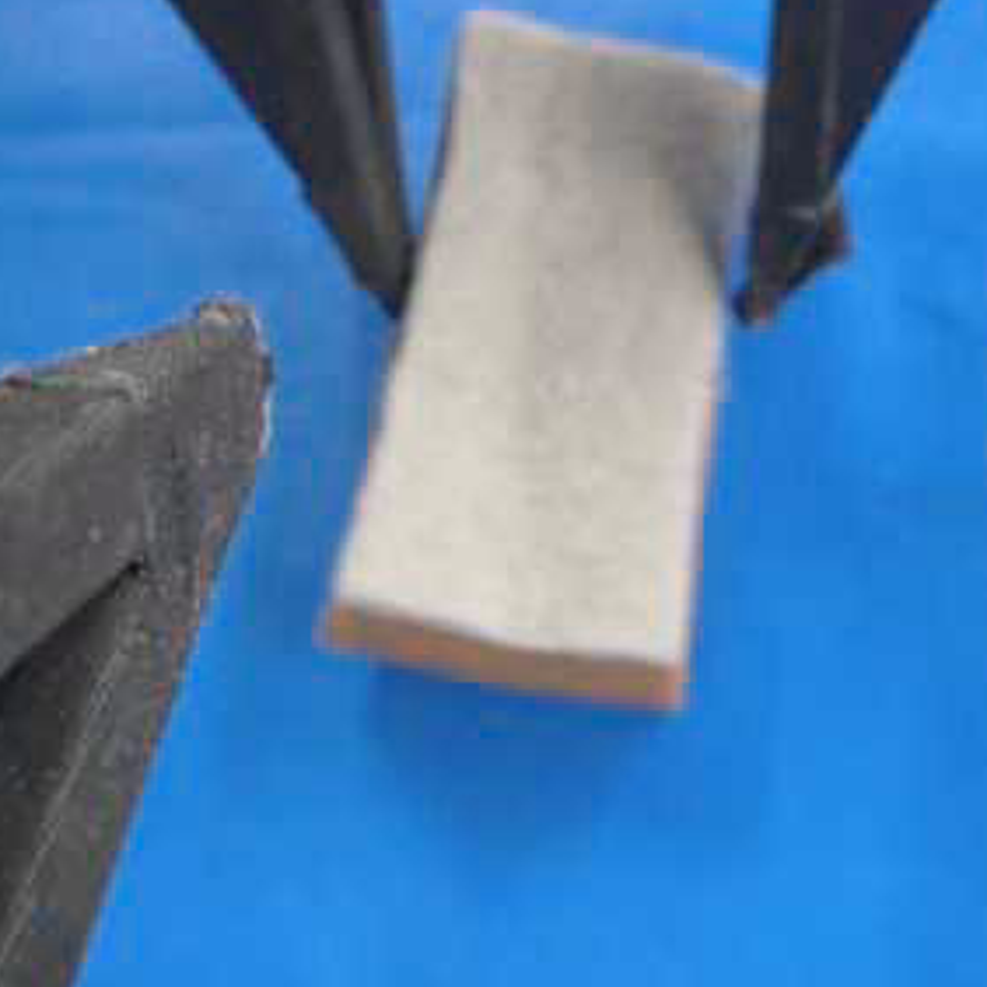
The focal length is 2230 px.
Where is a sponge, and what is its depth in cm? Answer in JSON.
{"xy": [526, 516], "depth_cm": 33.6}
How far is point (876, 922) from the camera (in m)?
0.336
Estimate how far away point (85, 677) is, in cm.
13.9
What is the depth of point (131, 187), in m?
0.408
